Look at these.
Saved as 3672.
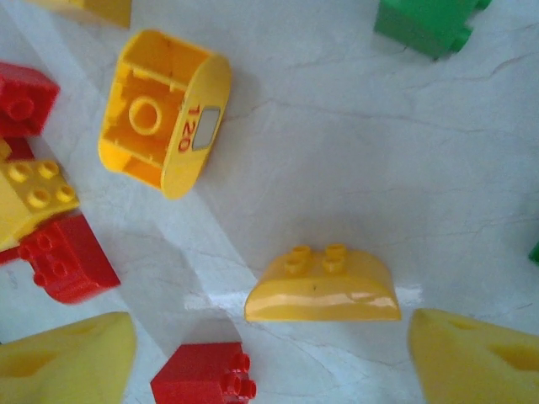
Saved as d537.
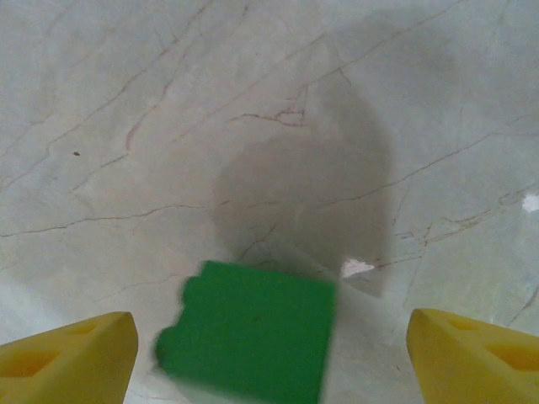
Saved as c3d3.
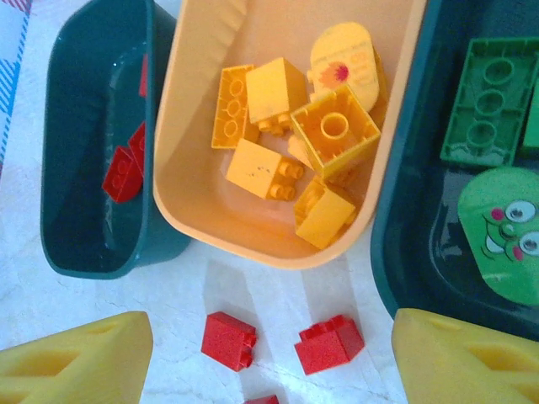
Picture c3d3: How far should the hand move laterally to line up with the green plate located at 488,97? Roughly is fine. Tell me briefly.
It's 113 mm right.
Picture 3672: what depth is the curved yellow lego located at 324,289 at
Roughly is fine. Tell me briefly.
I'd say 129 mm.
